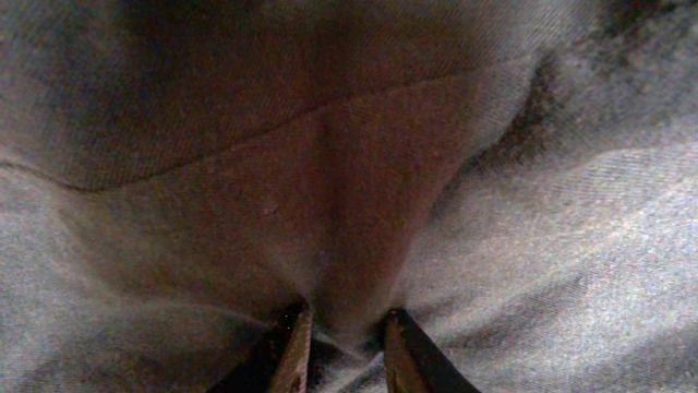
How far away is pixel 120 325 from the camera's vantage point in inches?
3.85

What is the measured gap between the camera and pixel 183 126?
73 millimetres

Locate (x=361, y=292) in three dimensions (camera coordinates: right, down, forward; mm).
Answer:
(3, 23, 87)

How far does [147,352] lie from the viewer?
0.102 m

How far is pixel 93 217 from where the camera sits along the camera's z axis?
80 millimetres

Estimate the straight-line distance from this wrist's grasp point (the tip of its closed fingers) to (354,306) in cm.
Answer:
0.9

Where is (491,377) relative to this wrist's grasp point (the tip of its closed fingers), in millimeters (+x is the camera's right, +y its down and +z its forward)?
(41, 18, 6)

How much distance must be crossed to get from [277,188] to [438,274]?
1.73 inches

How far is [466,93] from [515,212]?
29 millimetres

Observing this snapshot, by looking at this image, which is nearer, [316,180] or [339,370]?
[316,180]

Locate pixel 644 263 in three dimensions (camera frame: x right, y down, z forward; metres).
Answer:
(0.072, 0.016, 0.086)

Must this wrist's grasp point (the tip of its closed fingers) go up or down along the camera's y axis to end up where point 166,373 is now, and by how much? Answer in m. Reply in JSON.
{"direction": "down", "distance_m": 0.019}

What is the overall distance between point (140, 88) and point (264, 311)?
0.059m

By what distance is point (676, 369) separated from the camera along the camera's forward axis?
9.9 cm

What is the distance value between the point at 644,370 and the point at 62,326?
0.539 ft

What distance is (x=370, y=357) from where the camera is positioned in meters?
0.098

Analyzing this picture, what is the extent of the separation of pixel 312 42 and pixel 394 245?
0.047m

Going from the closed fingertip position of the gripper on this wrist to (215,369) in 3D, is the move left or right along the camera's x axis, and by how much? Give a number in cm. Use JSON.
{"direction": "left", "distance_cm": 3.8}

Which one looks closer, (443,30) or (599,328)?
(443,30)

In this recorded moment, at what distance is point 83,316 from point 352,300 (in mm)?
74

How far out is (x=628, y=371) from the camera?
0.100 metres

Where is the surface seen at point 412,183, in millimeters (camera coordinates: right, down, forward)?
(14, -3, 77)

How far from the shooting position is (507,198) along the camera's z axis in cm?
7.8

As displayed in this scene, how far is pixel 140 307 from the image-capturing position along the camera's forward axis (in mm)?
94
